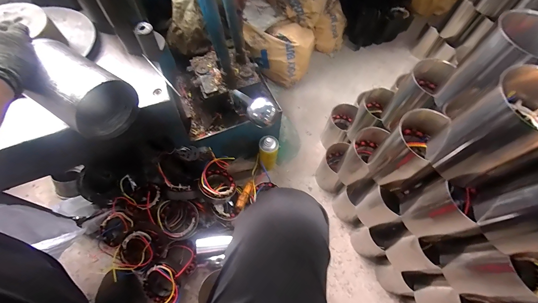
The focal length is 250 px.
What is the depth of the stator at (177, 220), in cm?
78.1
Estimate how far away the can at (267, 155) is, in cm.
87.3
